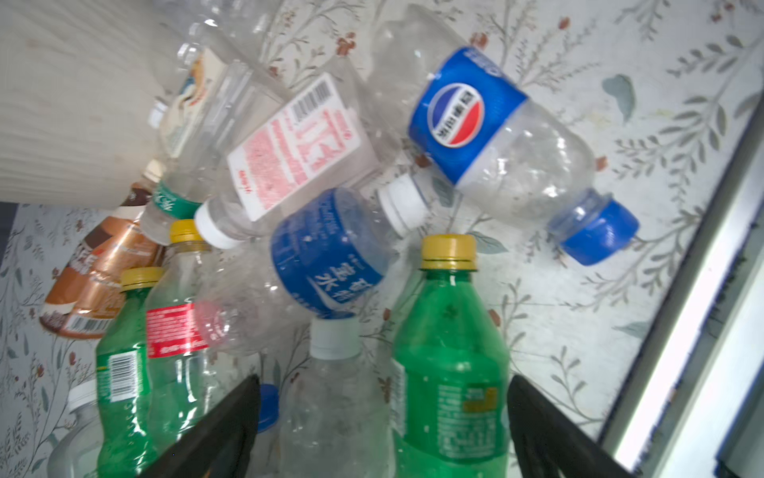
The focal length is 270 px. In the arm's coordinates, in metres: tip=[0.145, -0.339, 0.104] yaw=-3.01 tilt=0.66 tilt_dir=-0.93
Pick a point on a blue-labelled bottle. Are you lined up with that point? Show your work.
Blue-labelled bottle: pixel (496, 140)
Spot straight below the gripper: (407, 360)
Error right in the picture ≈ 0.044 m
Error up in the picture ≈ 0.096 m
Picture right, in the arm's axes = (cos(yaw), sin(yaw)) = (cos(-3.01), sin(-3.01)) = (-0.991, -0.131)
Picture up, in the arm's axes = (-sin(yaw), cos(yaw)) = (0.131, -0.991)
Move = error right × picture right + error up × picture up = 0.044 × (-0.991, -0.131) + 0.096 × (0.131, -0.991) = (-0.031, -0.101) m
Goal = tip + move = (0.145, -0.339) + (-0.031, -0.101) = (0.114, -0.440) m
Length of the move = √((-0.031)² + (-0.101)²) = 0.106 m
Lined up (within 0.02 m)? 0.106 ≥ 0.02, so no
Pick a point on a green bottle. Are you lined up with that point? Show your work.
Green bottle: pixel (450, 363)
Spot straight below the gripper: (407, 360)
Error right in the picture ≈ 0.020 m
Error up in the picture ≈ 0.001 m
Picture right, in the arm's axes = (cos(yaw), sin(yaw)) = (cos(-3.01), sin(-3.01)) = (-0.991, -0.131)
Picture up, in the arm's axes = (-sin(yaw), cos(yaw)) = (0.131, -0.991)
Move = error right × picture right + error up × picture up = 0.020 × (-0.991, -0.131) + 0.001 × (0.131, -0.991) = (-0.020, -0.004) m
Goal = tip + move = (0.145, -0.339) + (-0.020, -0.004) = (0.125, -0.343) m
Length of the move = √((-0.020)² + (-0.004)²) = 0.02040 m
Lined up (within 0.02 m)? 0.02040 ≥ 0.02, so no
